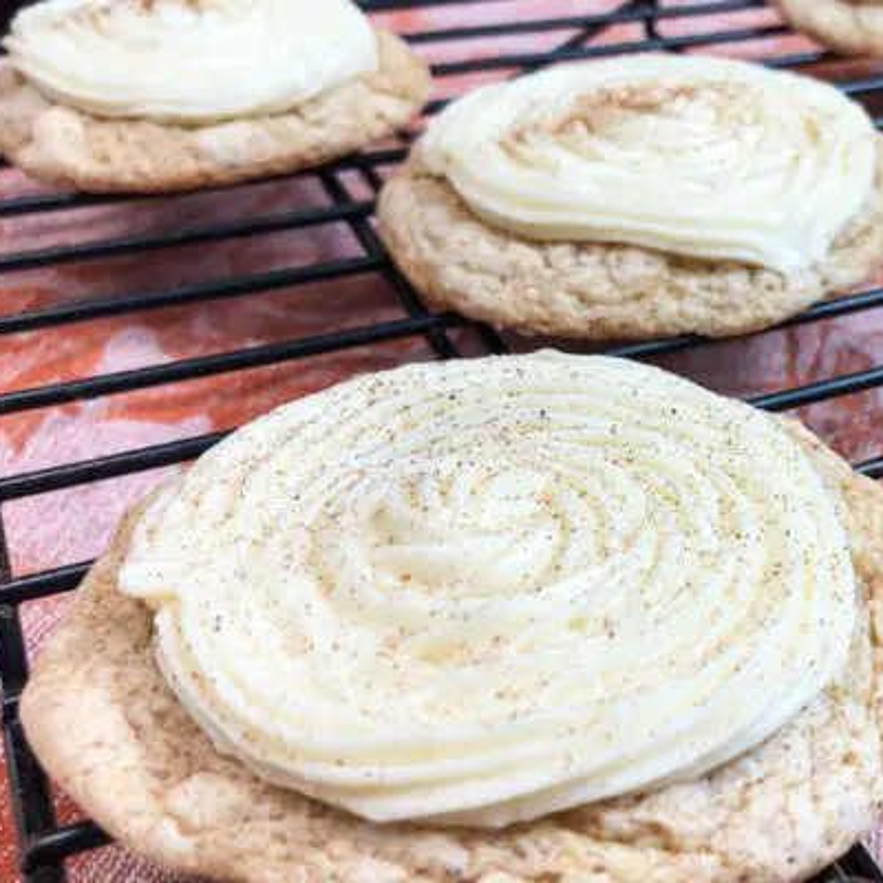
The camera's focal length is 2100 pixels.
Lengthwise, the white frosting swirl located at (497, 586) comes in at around 2.7 inches.
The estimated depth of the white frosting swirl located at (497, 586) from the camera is 7.9 inches.
